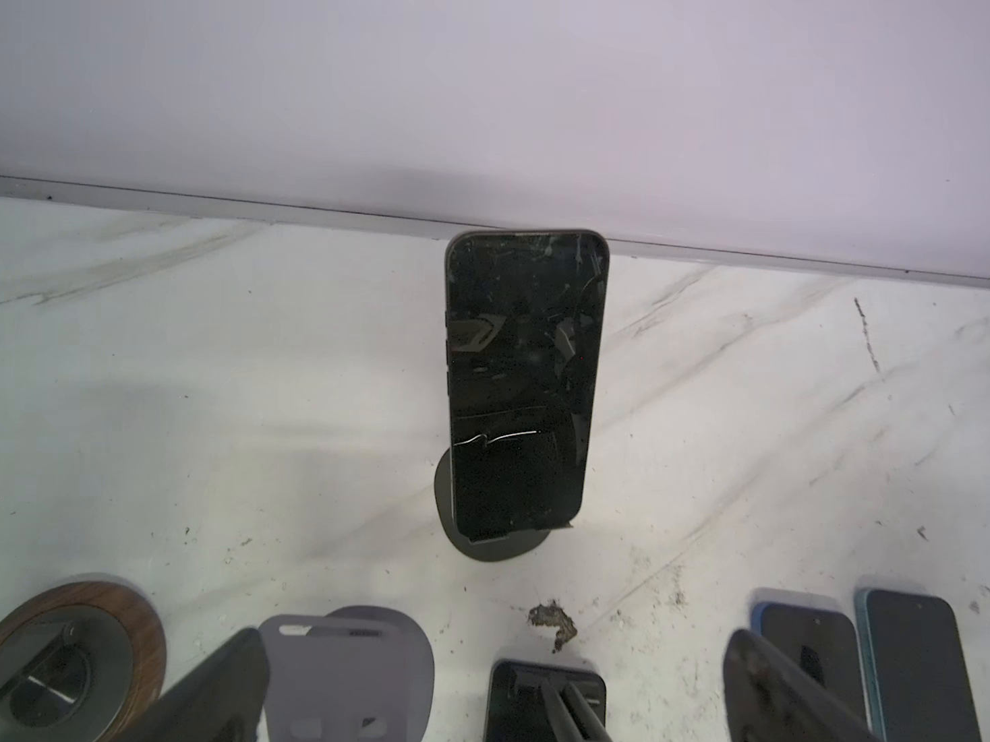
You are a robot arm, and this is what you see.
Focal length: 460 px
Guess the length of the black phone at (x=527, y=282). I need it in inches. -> 5.6 inches
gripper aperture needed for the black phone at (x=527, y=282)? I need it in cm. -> 7.1 centimetres
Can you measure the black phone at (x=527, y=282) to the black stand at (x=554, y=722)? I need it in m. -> 0.196 metres
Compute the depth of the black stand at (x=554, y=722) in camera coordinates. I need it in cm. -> 22.1 centimetres
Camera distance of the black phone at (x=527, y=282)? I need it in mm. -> 193 millimetres
